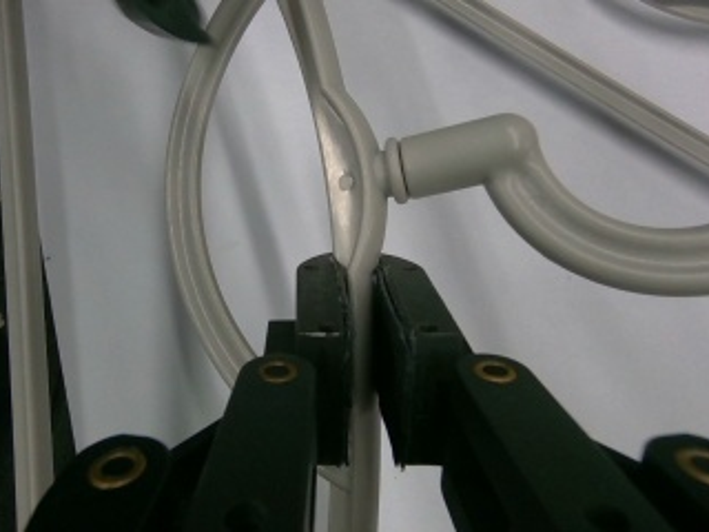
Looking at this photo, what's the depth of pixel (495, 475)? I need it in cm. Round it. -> 6 centimetres
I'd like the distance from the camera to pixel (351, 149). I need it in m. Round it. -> 0.09 metres
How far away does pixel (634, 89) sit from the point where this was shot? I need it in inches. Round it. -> 9 inches
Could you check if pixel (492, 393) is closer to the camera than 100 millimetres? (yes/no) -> yes
